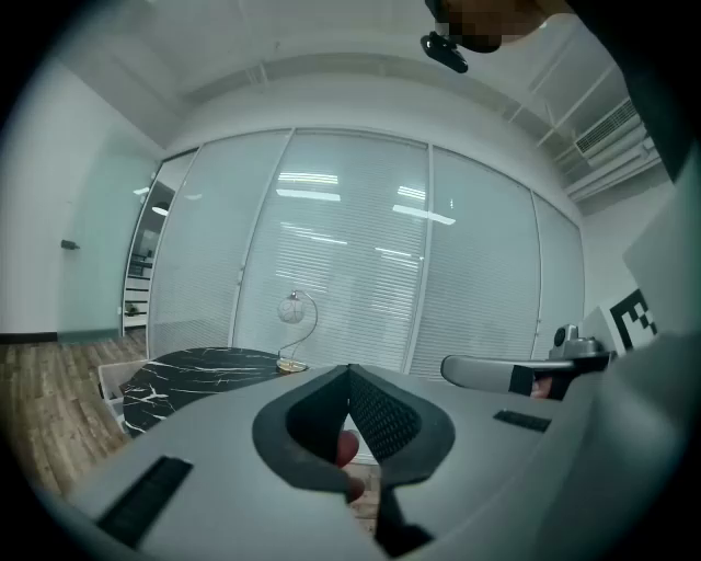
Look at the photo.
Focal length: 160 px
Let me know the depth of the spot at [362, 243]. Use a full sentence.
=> From the viewpoint of this photo, the spot at [362, 243] is 96.3 cm away.
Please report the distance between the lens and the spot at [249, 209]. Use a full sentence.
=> The photo places the spot at [249, 209] at a depth of 100.4 cm.
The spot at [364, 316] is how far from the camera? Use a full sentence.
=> The spot at [364, 316] sits 92.6 cm from the camera.
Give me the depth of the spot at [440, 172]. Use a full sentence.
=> The camera's distance to the spot at [440, 172] comes out to 99.2 cm.
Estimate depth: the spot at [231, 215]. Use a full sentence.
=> The camera depth at the spot at [231, 215] is 100.5 cm.
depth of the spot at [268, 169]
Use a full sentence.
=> Measured from the camera, the spot at [268, 169] is 103.5 cm away.
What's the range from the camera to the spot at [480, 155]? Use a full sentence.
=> The photo places the spot at [480, 155] at a depth of 99.6 cm.
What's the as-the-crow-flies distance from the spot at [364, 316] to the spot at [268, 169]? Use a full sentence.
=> The spot at [364, 316] and the spot at [268, 169] sit about 126.0 cm from each other.
